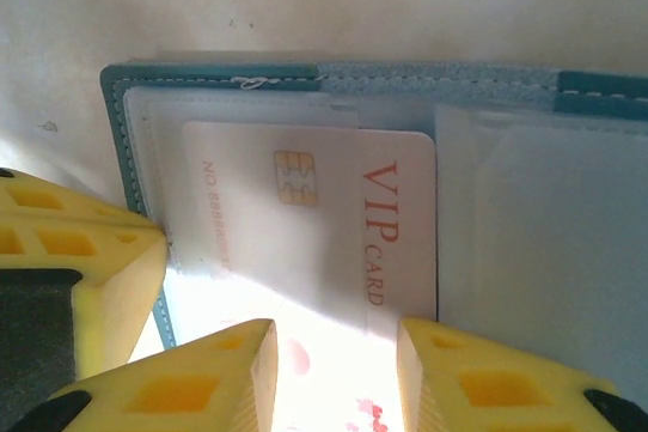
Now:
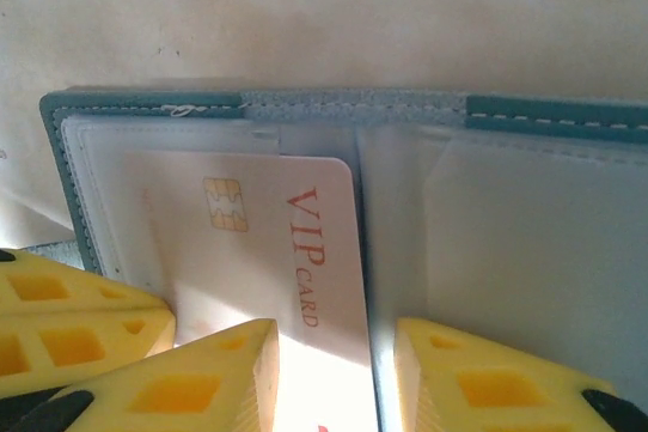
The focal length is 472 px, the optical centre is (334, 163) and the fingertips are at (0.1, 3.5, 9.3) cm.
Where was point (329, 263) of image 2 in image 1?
[402, 240]
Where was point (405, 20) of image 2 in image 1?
out of view
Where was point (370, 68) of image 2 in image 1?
[458, 42]
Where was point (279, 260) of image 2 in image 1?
[348, 236]
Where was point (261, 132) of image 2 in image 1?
[339, 104]
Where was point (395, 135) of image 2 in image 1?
[476, 112]
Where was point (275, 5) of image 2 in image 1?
out of view
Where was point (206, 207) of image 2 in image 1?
[274, 181]
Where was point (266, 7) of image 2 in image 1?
out of view
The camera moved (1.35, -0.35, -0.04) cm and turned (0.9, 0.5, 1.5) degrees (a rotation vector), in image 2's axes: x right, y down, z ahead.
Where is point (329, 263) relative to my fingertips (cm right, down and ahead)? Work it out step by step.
Same point in image 1: (402, 240)
Lens distortion: small
Corrected for the turn = (402, 240) rotated by (-0.9, -0.5, -1.5) degrees = (400, 246)
Disparity in x = 400 − 329 = 71 px
Pixels from centre = 400 − 334 = 66 px
Depth = (focal length × move right − pixels from centre × move ahead) / disparity = (472 × 1.35 − 66 × (-0.04)) / 71 = (637.2 − (-2.64)) / 71 = 639.84 / 71 = 9.0 cm
Right of the camera = (x − centre x) × depth / focal length = (329 − 334) × 9.0 / 472 = -0.1 cm
Down from the camera = (y − centre y) × depth / focal length = (263 − 163) × 9.0 / 472 = 1.9 cm
From the fingertips = (right, down, depth) − fingertips = (-0.1, 1.9, 9.0) − (0.1, 3.5, 9.3) = (-0.2, -1.6, -0.3) cm
Between the fingers? maybe
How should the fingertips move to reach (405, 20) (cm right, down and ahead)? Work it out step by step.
Same point in image 1: out of view, so can't triangulate
Estimated depth ≈ 7.5 cm
Right of the camera = (x − centre x) × depth / focal length = (405 − 334) × 7.5 / 472 = 1.1 cm
Down from the camera = (y − centre y) × depth / focal length = (20 − 163) × 7.5 / 472 = -2.3 cm
From the fingertips = (right, down, depth) − fingertips = (1.1, -2.3, 7.5) − (0.1, 3.5, 9.3) = (1.0, -5.8, -1.8) cm
Between the fingers? no
